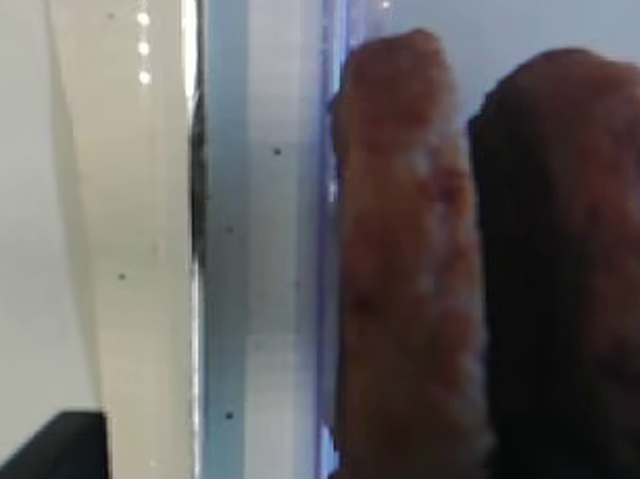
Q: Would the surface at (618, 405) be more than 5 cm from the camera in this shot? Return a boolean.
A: true
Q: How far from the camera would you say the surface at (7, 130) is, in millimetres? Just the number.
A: 184
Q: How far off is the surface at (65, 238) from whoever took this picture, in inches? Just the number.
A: 7
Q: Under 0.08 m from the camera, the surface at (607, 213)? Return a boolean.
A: false
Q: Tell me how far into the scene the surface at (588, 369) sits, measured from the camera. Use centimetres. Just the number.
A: 11
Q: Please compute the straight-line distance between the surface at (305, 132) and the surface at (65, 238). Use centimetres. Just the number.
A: 5
